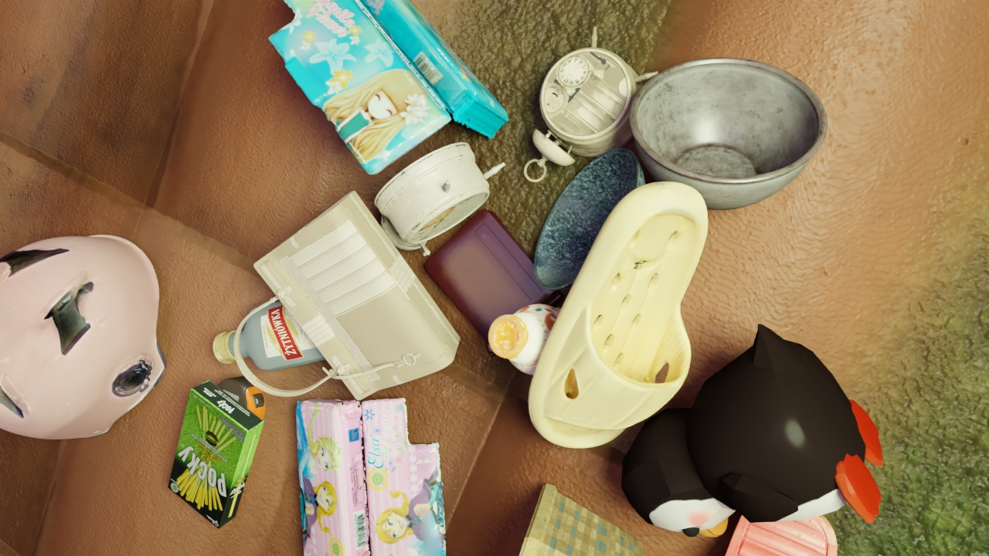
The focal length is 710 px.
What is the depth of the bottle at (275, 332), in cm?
75.3
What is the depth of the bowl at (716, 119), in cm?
56.8
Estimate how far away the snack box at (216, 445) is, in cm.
77.0
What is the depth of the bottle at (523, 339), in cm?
61.6
